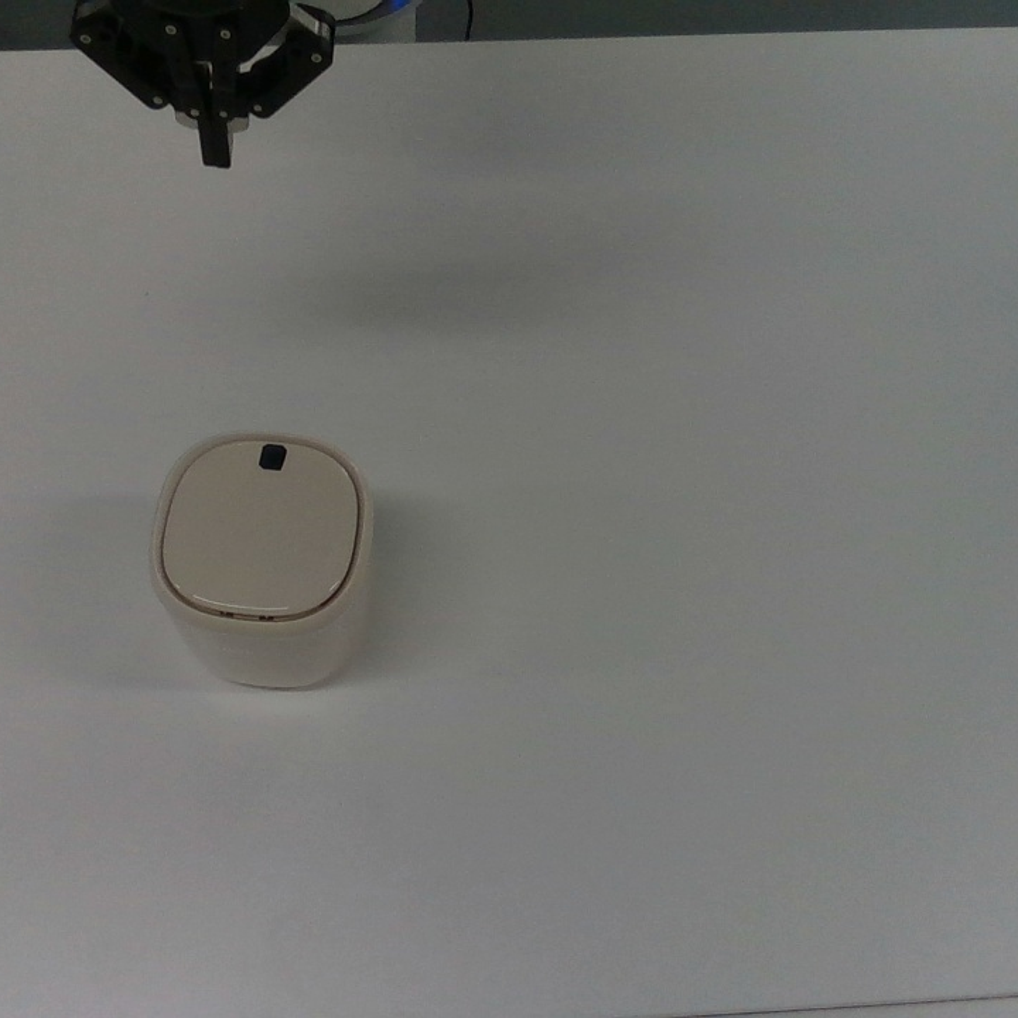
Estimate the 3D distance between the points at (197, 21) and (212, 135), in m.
0.09
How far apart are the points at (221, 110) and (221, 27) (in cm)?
6.1
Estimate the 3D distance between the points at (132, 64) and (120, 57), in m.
0.007
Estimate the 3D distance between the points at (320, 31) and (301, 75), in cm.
2.3
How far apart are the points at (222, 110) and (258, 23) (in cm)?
6.1
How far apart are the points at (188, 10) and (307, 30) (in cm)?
6.9
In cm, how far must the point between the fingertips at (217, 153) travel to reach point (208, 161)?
1.2
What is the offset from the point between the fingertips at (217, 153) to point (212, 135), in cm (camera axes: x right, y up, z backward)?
0.0, 0.6, 1.3
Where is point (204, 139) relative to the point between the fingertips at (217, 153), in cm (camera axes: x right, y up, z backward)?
-0.2, 0.0, 2.5
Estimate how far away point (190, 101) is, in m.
0.63
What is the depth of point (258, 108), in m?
0.64
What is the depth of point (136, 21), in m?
0.59
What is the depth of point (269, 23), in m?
0.59
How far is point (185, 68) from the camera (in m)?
0.61
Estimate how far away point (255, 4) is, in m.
0.58
